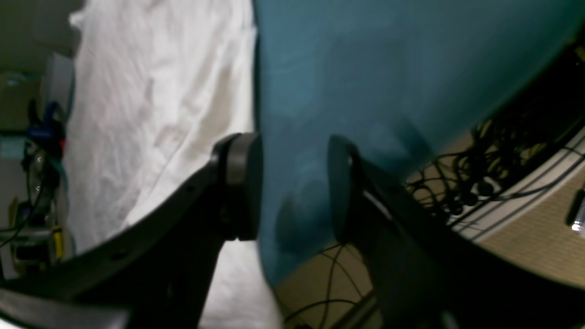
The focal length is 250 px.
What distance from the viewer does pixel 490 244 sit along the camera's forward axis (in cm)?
66.2

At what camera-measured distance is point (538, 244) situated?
1.974 feet

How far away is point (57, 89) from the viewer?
1.964 ft

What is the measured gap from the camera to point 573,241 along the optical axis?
56.4cm

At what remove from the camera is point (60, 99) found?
60.2 centimetres
